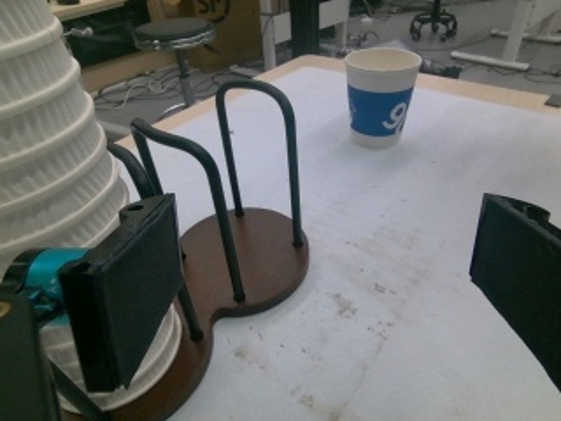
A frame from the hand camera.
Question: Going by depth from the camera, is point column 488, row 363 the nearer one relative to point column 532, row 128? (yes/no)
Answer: yes

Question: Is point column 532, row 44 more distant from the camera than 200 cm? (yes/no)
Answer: yes

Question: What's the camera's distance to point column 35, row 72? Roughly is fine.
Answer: approx. 12 cm

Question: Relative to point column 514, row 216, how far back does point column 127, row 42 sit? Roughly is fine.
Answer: approx. 241 cm

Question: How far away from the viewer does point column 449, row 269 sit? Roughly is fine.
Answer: approx. 28 cm

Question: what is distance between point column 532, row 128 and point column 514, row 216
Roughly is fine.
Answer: approx. 45 cm

